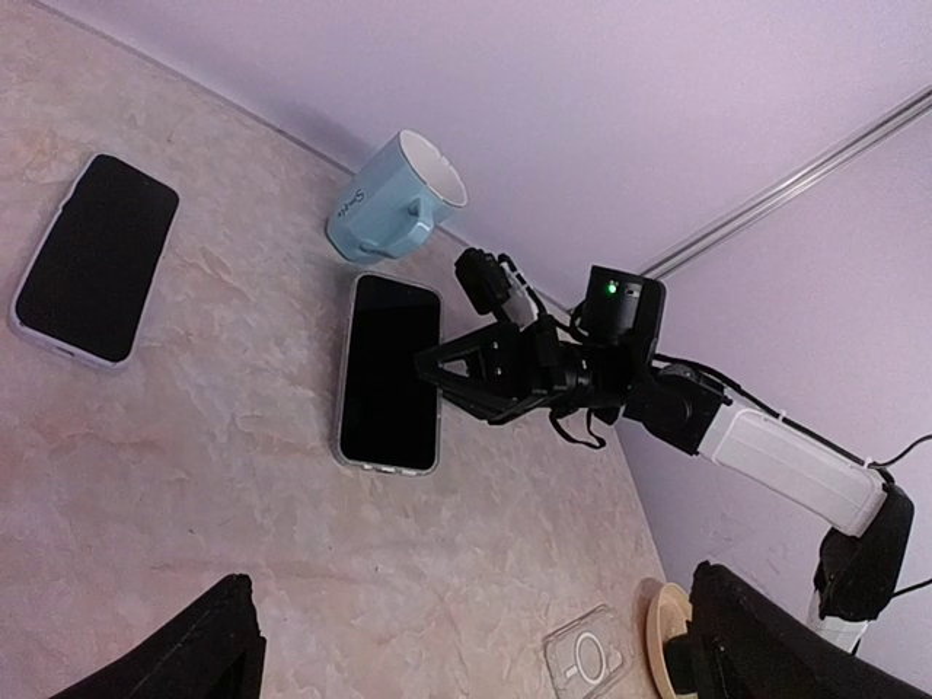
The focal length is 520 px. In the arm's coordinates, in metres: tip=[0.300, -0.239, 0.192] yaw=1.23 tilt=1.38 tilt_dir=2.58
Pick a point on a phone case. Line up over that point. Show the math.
Phone case: at (347, 321)
Where the gripper would land: (163, 661)
Error right in the picture ≈ 0.046 m
Error up in the picture ≈ 0.259 m
Picture right, in the arm's axes = (cos(yaw), sin(yaw)) = (cos(1.23), sin(1.23)) = (0.334, 0.942)
Picture up, in the arm's axes = (-sin(yaw), cos(yaw)) = (-0.942, 0.334)
Move = error right × picture right + error up × picture up = 0.046 × (0.334, 0.942) + 0.259 × (-0.942, 0.334) = (-0.229, 0.130) m
New position = tip + move = (0.300, -0.239) + (-0.229, 0.130) = (0.071, -0.109) m
Distance to move = √((-0.229)² + 0.130²) = 0.263 m
Lined up to begin with (within 0.02 m)? 0.263 ≥ 0.02, so no
